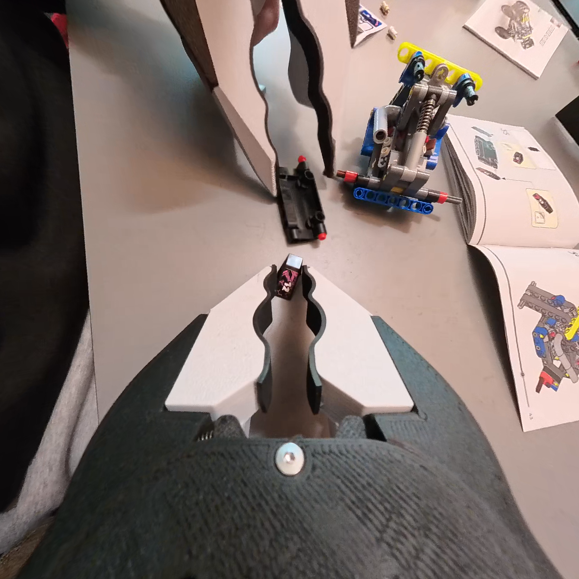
Of the point at (232, 57) and the point at (59, 133), the more remote from the camera is the point at (59, 133).
The Euclidean distance from the point at (188, 259) to the point at (232, 57) measures 11 cm.
The point at (188, 259) lies at roughly 15 cm from the camera.
Along the camera's viewing axis, the point at (195, 485) is 5 cm out.
